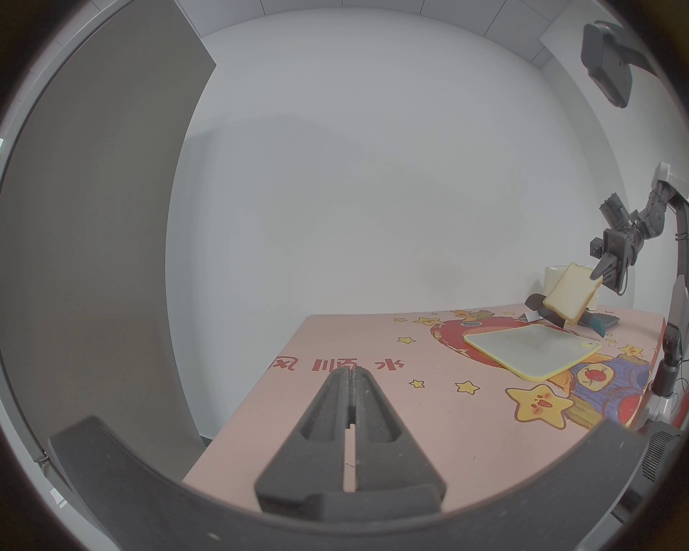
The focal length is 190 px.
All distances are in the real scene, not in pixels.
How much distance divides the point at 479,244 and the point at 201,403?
52.63 inches

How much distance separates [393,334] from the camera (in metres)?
0.395

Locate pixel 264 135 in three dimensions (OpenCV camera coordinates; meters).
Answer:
(-0.311, -0.545, 0.593)

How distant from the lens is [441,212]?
598 mm

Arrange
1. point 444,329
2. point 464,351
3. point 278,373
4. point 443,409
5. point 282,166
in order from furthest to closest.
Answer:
point 282,166 > point 444,329 > point 464,351 > point 278,373 > point 443,409

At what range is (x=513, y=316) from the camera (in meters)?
0.441

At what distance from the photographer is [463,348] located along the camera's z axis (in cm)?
29.5

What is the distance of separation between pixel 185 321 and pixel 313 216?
0.657 metres

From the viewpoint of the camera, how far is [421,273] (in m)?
0.599

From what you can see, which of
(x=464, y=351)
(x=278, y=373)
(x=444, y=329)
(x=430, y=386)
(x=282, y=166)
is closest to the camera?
(x=430, y=386)

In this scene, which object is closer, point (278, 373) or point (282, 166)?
point (278, 373)

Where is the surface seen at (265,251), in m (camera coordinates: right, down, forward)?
(-0.264, -0.077, 0.597)

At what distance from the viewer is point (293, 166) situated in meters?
0.595

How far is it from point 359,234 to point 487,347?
0.466 meters

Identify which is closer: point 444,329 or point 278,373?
point 278,373

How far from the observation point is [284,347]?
328 millimetres

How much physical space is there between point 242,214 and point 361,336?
0.565 m

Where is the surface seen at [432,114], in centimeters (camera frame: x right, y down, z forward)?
(37.1, -67.6, 58.9)

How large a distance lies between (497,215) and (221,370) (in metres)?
1.253

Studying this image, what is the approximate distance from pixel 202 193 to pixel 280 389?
0.772m

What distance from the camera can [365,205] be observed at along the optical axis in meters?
0.598

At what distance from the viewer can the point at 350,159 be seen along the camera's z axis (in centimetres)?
59.5

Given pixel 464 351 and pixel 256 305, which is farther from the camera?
pixel 256 305
